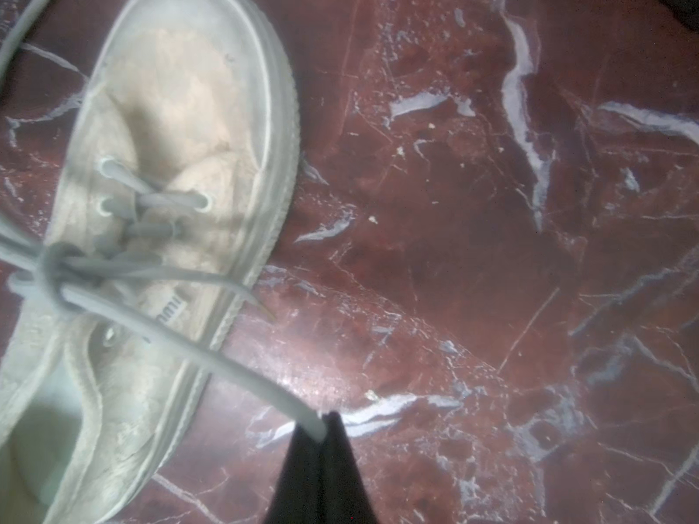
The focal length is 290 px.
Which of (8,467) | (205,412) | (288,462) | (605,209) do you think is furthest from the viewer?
(605,209)

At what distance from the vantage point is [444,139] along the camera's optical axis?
0.179 meters

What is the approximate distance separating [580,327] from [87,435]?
10.32 inches

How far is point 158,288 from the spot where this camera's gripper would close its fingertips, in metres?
0.085

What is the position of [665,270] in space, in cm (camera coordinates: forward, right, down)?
(20.3, 18.9, 0.5)

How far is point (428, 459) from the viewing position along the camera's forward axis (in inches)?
7.66

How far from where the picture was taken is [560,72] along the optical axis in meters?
0.184

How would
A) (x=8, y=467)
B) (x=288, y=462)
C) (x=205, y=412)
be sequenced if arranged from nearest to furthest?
(x=288, y=462), (x=8, y=467), (x=205, y=412)

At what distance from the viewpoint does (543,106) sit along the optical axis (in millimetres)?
185

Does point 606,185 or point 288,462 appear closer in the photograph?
point 288,462

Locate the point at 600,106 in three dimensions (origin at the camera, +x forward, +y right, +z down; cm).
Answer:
(18.9, 14.5, -8.5)

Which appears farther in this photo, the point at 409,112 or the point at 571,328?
the point at 571,328

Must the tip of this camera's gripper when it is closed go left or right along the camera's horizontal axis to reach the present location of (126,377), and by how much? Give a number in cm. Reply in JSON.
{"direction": "left", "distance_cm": 8.2}

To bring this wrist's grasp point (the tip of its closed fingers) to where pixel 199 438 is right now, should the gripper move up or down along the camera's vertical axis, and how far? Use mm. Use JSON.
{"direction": "down", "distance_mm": 54}

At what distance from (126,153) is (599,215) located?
256 mm

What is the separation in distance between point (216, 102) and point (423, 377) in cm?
18.1

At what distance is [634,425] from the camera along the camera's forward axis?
0.688 feet

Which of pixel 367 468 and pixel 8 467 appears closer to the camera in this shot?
pixel 8 467

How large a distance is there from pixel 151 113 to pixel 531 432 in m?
0.273

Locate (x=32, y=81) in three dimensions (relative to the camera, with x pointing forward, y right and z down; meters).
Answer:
(0.147, -0.182, -0.097)

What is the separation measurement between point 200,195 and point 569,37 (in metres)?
0.220

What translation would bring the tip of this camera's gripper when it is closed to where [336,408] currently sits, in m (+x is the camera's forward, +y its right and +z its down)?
(0.089, 0.002, 0.035)

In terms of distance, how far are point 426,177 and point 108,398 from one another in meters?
0.186

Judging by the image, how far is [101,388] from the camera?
0.106 metres

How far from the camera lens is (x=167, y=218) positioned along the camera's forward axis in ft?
0.379

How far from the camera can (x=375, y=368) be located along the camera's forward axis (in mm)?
186

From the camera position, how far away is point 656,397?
210mm
